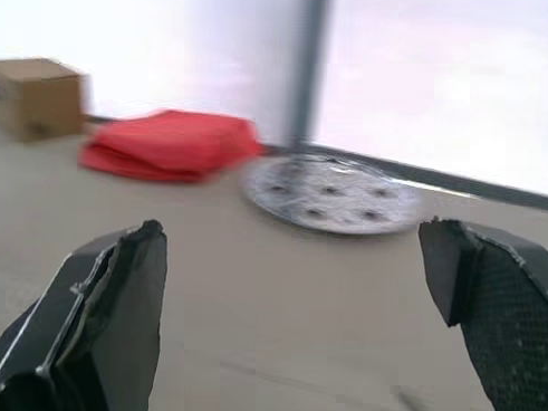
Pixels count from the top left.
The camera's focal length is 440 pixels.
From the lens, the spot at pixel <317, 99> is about 816 millimeters away.
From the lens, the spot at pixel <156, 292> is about 91 millimeters away.
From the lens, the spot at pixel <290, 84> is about 815 millimeters away.
